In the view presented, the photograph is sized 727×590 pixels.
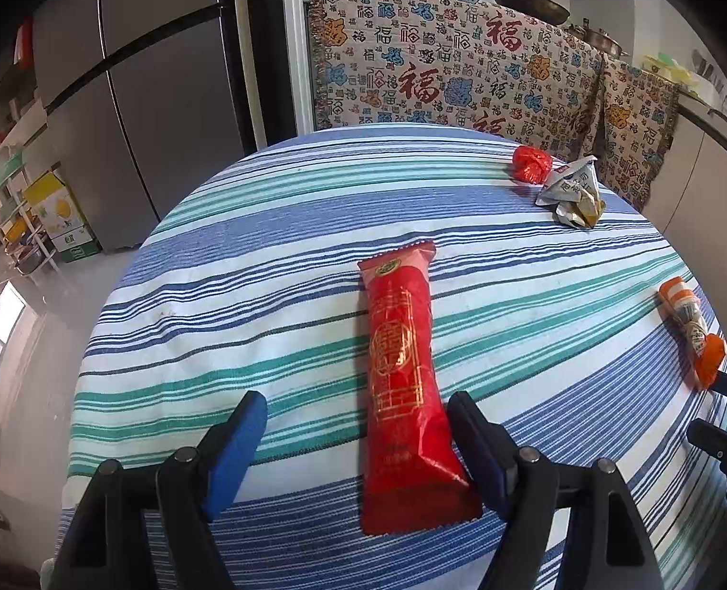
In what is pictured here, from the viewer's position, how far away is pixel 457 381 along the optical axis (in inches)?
5.03

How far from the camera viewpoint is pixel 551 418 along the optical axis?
0.11 m

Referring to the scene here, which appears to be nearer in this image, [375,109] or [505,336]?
[505,336]

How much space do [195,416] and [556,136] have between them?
1.19m

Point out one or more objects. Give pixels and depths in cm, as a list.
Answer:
- striped tablecloth [274,282]: 16.7 cm

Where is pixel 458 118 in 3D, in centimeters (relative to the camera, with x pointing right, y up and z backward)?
(29.6, 55.5, -75.2)

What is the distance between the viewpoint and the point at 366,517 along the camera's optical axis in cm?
8.3

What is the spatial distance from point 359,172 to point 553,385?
0.793 feet

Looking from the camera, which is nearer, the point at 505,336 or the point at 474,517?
the point at 474,517

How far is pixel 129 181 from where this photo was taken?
0.75 m

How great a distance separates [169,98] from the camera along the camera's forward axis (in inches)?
22.52

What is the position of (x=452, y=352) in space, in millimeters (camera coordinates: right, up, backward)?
(45, -28, -138)

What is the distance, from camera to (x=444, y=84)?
0.67 m

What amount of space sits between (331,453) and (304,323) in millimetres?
68

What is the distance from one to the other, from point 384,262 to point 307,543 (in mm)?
131

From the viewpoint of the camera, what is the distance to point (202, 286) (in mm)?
165

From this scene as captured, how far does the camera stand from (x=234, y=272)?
173 millimetres

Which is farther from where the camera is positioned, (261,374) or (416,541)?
(261,374)
